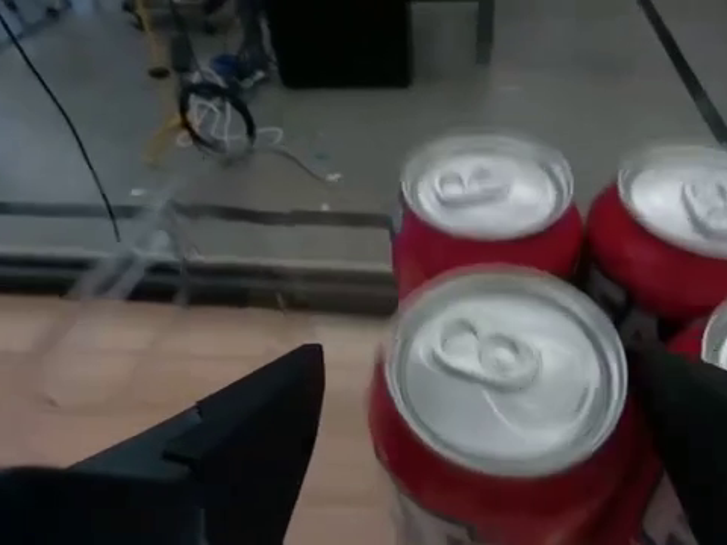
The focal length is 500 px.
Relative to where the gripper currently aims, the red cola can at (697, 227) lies 68 mm to the right and 18 mm up.
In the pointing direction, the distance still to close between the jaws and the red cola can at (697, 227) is 43 mm.
